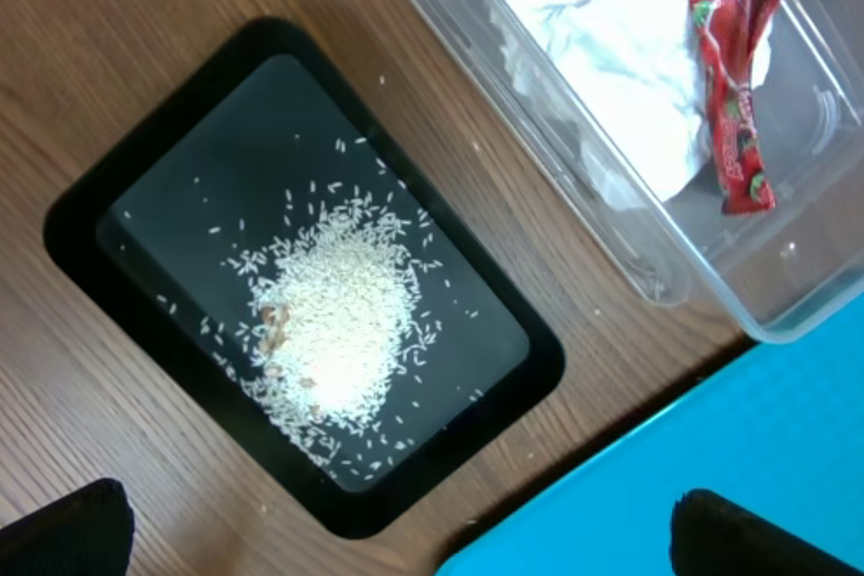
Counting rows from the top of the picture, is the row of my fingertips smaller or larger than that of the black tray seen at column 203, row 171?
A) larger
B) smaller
A)
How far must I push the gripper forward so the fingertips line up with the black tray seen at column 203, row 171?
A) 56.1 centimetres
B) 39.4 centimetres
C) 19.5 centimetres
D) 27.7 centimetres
D)
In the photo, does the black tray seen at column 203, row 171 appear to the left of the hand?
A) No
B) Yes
B)
